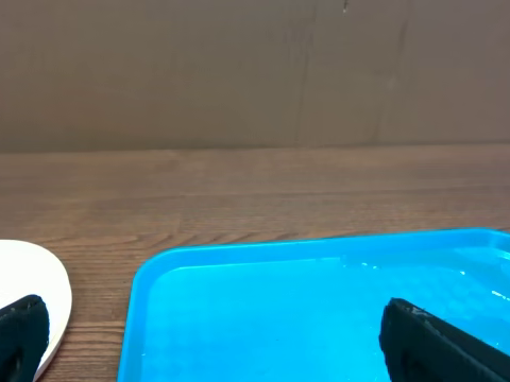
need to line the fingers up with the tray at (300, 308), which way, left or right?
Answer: Right.
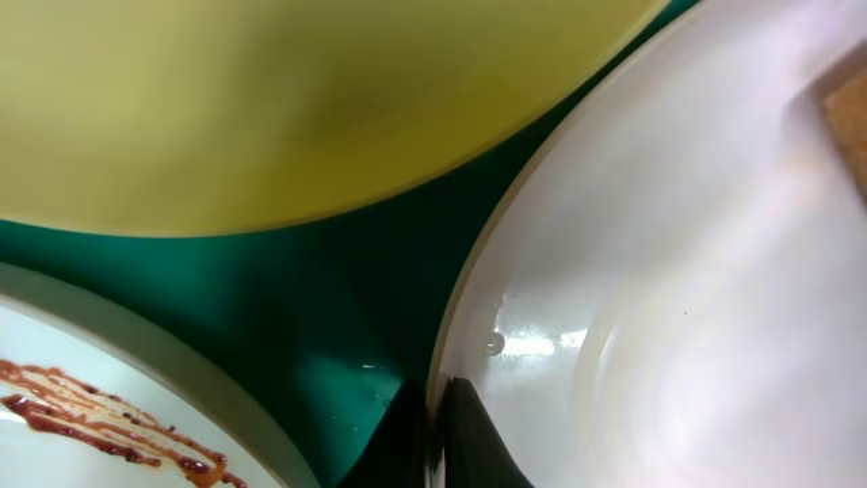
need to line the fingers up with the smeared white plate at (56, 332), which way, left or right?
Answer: Left.
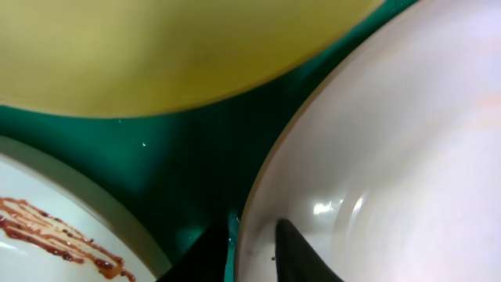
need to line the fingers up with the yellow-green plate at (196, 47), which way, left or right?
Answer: Left.
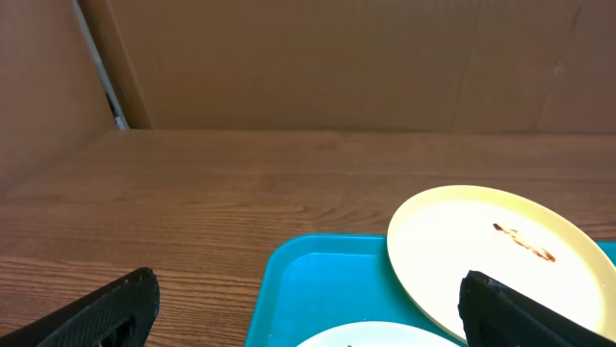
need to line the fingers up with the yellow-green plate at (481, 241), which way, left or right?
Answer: Right.
